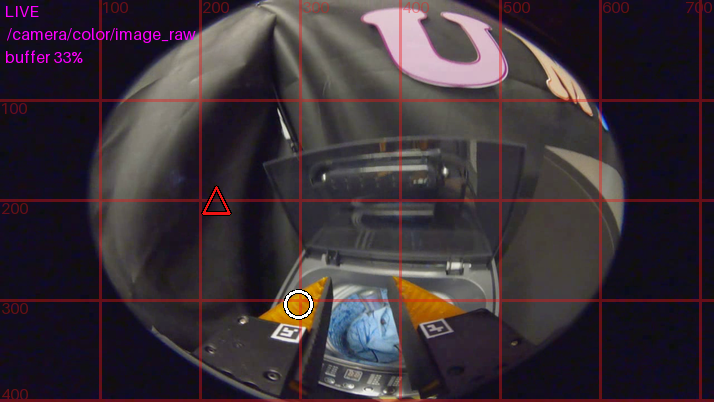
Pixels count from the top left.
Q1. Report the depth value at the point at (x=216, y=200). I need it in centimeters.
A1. 30.2 cm.

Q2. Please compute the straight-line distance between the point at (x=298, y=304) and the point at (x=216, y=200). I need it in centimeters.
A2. 34.3 cm.

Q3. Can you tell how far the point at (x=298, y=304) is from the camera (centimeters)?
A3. 10.2 cm.

